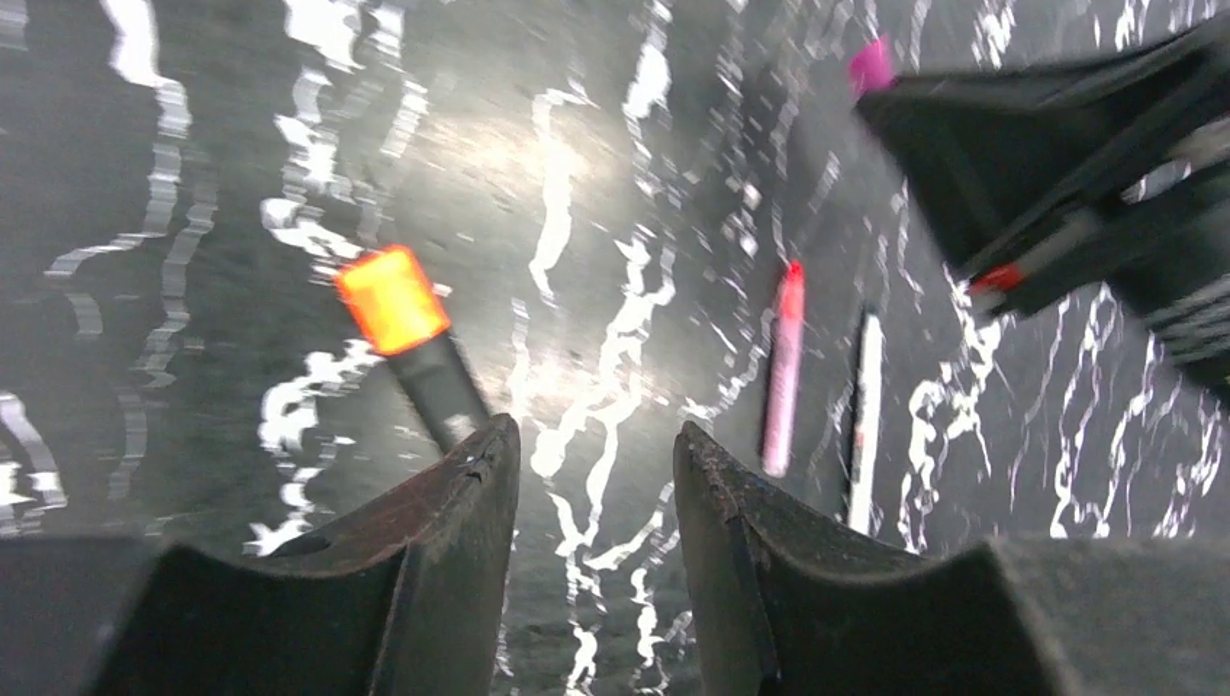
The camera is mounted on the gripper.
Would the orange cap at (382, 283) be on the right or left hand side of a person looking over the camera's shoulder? left
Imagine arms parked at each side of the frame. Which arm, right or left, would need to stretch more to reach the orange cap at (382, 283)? right
